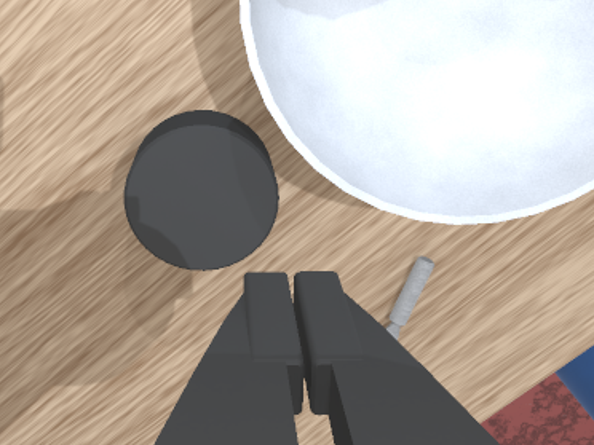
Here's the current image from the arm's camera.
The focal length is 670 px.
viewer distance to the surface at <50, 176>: 27 cm.
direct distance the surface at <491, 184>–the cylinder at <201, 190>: 11 cm.
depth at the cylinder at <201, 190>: 25 cm.
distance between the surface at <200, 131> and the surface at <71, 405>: 15 cm.
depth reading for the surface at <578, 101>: 26 cm.
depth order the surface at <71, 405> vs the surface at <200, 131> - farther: The surface at <71, 405>.
